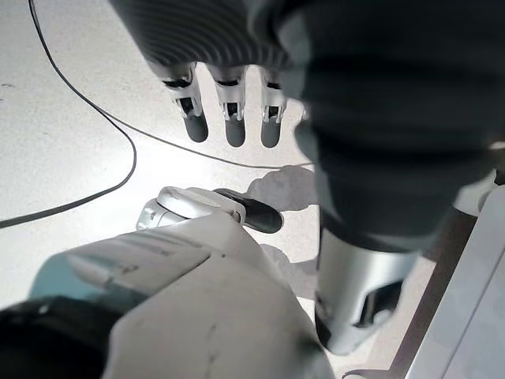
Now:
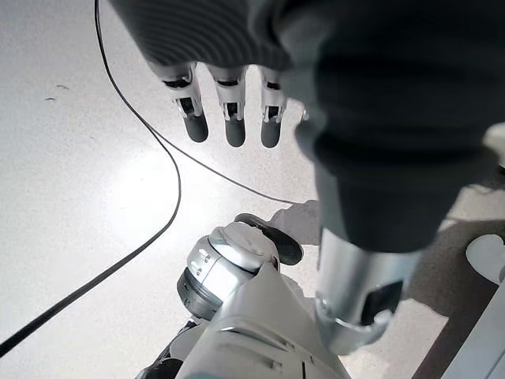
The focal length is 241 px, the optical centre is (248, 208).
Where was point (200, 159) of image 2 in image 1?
[162, 136]
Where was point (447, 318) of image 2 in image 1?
[434, 262]
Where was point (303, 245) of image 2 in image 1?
[283, 212]
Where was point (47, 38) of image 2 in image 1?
out of view
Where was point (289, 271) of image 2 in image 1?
[270, 238]
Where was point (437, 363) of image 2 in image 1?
[431, 308]
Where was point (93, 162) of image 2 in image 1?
[52, 159]
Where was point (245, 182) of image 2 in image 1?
[213, 156]
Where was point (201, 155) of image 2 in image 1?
[163, 135]
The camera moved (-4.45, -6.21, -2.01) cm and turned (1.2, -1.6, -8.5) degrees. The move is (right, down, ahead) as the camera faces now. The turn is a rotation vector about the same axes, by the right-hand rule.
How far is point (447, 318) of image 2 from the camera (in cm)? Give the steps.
In image 1: (434, 262)
Lens distortion: small
Without the rotation = (434, 262) rotated by (-1.2, 1.6, 8.5) degrees = (435, 297)
Shift in y = 297 − 318 = -21 px
Pixels from centre = 297 − 208 = 89 px
Depth = (focal length × move down − pixels from centre × move ahead) ÷ shift = (241 × (-6.21) − 89 × (-2.01)) ÷ (-21) = (-1496.61 − (-178.89)) ÷ (-21) = -1317.72 ÷ (-21) = 62.7 cm
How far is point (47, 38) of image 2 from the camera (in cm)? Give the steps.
In image 1: out of view, so can't triangulate
Depth ≈ 73.4 cm
